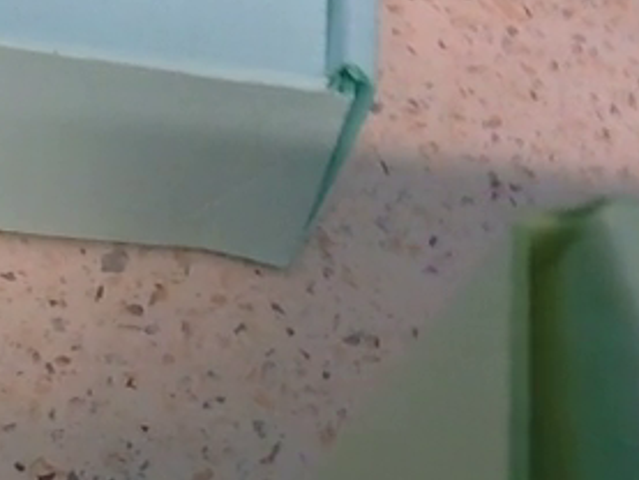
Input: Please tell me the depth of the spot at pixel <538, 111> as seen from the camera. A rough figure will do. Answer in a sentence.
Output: In this image, the depth of the spot at pixel <538, 111> is roughly 19 centimetres.
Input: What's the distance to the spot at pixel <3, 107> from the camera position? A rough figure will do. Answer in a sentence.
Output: Measured from the camera, the spot at pixel <3, 107> is 13 centimetres away.
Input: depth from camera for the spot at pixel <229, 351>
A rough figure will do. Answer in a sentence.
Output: The spot at pixel <229, 351> appears at a camera distance of 15 centimetres.
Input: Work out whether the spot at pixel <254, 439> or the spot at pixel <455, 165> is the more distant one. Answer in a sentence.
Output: Of the spot at pixel <254, 439> and the spot at pixel <455, 165>, the more distant from the viewpoint is the spot at pixel <455, 165>.
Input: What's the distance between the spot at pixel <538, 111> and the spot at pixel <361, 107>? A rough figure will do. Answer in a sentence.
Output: The distance from the spot at pixel <538, 111> to the spot at pixel <361, 107> is 7 centimetres.
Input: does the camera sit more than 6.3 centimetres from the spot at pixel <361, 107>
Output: yes
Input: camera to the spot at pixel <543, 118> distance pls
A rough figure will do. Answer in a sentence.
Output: The camera depth at the spot at pixel <543, 118> is 19 centimetres.
